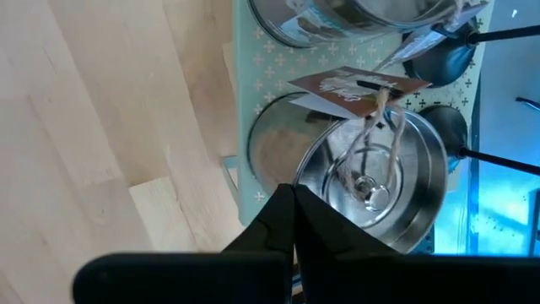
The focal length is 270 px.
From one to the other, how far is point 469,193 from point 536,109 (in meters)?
0.69

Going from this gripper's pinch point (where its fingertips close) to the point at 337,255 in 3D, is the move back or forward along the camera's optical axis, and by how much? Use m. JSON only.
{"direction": "back", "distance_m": 0.051}

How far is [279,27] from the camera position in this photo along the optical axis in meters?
0.15

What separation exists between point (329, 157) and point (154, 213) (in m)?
0.26

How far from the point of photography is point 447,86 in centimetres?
23.2

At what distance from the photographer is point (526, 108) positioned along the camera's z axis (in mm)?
1729

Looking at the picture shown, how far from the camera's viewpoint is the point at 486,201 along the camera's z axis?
1831 millimetres

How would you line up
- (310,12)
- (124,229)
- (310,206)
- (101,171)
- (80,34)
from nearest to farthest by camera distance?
(310,206), (310,12), (80,34), (101,171), (124,229)

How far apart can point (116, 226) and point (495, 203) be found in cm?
235.2

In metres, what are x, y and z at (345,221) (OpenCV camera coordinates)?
(0.021, 0.019, 0.074)

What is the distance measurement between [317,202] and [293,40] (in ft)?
0.37

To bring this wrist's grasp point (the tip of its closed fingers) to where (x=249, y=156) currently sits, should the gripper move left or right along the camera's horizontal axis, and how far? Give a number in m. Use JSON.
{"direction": "left", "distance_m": 0.024}

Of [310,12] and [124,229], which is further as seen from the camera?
[124,229]

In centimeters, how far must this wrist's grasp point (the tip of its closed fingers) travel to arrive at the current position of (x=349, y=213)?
4.1

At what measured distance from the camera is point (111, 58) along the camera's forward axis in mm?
265

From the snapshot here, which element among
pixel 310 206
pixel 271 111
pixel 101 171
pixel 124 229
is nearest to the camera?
pixel 310 206

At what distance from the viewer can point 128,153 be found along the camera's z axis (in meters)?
0.29

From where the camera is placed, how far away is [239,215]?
0.663 ft

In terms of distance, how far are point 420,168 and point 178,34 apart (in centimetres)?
25.4

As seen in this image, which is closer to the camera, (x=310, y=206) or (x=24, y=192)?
(x=310, y=206)

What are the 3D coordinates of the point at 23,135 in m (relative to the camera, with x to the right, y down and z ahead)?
(-0.233, -0.014, 0.258)

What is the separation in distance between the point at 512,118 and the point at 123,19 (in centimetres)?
222.0

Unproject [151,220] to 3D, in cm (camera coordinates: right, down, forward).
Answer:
(-13.6, 8.1, 31.8)

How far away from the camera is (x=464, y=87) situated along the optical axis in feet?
0.78

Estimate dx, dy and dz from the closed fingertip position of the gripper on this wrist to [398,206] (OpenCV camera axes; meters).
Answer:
(0.058, 0.011, 0.034)

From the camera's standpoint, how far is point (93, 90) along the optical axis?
267 millimetres
